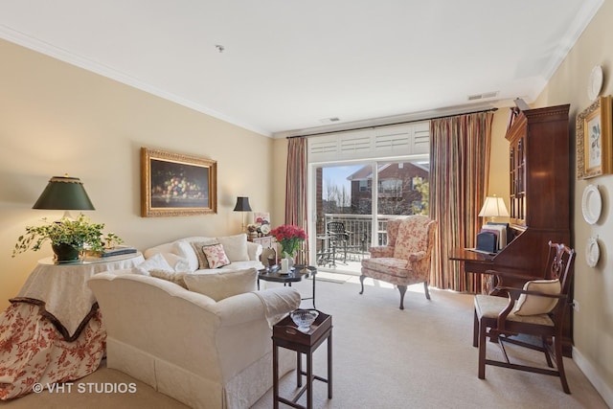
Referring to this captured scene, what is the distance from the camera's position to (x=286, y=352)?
6.91 ft

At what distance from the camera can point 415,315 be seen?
327 centimetres

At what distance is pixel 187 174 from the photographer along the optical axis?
3963mm

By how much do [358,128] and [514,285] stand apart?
3.37m

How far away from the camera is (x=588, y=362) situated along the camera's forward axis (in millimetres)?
2082

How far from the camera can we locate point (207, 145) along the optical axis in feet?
14.2

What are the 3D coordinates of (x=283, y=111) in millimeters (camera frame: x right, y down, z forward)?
(-378, -1497, 4391)

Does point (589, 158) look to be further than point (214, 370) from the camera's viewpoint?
Yes

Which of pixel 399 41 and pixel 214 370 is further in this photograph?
pixel 399 41

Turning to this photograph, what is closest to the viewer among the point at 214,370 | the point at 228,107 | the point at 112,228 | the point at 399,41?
the point at 214,370

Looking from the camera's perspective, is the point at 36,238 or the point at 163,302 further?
the point at 36,238

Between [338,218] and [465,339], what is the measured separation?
3116mm

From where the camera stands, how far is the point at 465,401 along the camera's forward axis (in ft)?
6.04

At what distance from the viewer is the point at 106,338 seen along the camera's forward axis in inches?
87.1

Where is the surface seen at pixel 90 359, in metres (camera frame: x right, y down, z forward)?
(-1.74, 1.25, 2.19)

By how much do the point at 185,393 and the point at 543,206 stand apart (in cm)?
328

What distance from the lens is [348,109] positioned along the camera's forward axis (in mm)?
4285

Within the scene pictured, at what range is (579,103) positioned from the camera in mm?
2316

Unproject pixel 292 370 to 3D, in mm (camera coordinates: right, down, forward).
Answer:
(-110, 1314, 2162)

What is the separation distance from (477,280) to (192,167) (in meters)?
4.48

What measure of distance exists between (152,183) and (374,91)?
312cm

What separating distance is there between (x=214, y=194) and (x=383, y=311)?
3032mm

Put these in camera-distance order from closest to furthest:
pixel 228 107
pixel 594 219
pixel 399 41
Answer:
1. pixel 594 219
2. pixel 399 41
3. pixel 228 107
